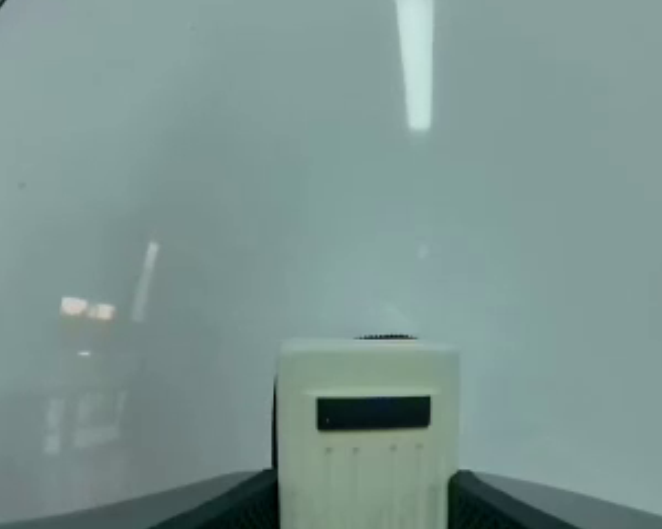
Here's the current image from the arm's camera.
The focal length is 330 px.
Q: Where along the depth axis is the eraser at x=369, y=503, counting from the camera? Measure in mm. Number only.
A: 77
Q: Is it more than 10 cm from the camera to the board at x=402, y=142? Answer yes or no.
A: yes
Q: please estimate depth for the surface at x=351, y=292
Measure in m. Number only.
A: 0.150
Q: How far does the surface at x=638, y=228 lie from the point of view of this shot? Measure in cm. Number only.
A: 14.4
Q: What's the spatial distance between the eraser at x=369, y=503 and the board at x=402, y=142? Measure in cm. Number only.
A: 16.1
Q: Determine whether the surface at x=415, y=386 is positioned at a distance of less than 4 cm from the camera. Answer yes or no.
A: no
